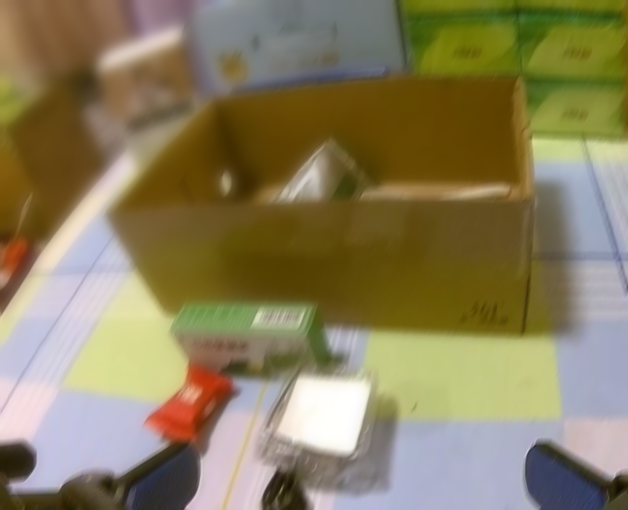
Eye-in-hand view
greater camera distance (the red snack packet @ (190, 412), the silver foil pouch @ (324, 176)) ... The silver foil pouch.
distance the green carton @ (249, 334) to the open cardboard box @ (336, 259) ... 3.3 inches.
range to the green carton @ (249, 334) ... 13.9 inches.
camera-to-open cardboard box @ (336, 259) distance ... 14.1 inches.
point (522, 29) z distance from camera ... 19.8 inches.
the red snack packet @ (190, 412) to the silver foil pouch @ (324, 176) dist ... 10.1 inches.
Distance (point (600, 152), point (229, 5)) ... 20.0 inches.
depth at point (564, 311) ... 14.5 inches.
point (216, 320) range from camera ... 14.6 inches.
